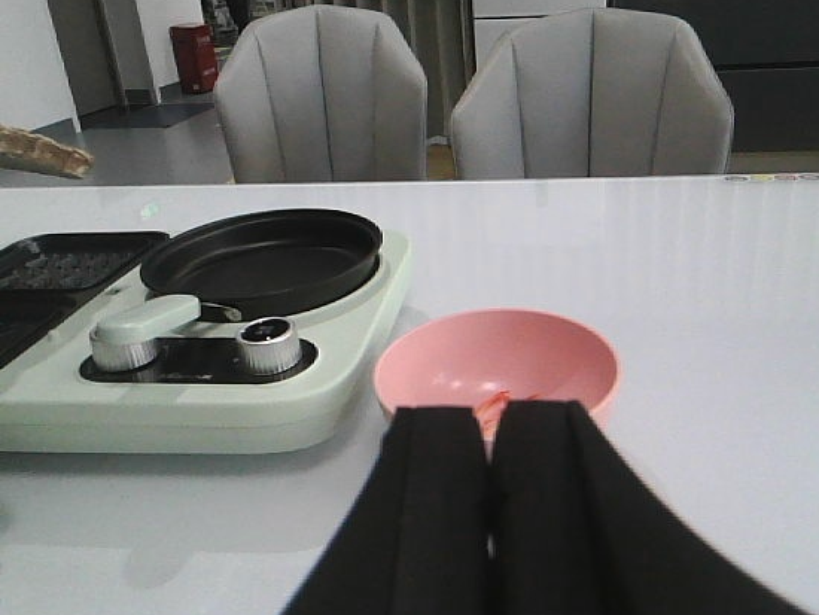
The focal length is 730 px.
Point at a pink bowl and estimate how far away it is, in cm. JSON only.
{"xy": [457, 359], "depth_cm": 44.1}
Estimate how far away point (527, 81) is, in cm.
133.1
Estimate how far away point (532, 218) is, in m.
0.786
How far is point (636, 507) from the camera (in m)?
0.085
